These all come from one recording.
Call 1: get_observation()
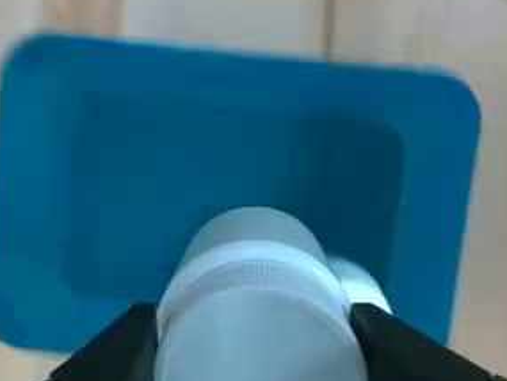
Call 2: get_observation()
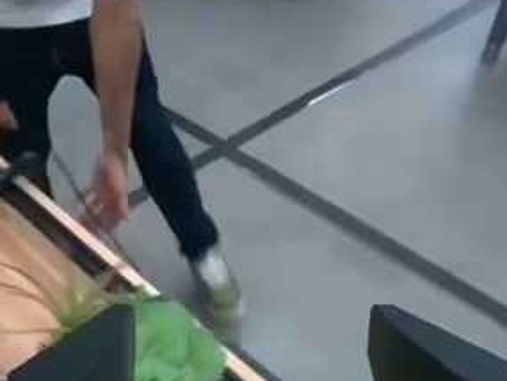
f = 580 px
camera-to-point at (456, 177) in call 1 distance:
23.2 centimeters
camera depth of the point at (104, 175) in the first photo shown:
29.2 centimeters
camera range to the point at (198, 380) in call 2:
38.2 centimeters
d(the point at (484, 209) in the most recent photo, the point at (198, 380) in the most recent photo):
192.6 centimeters
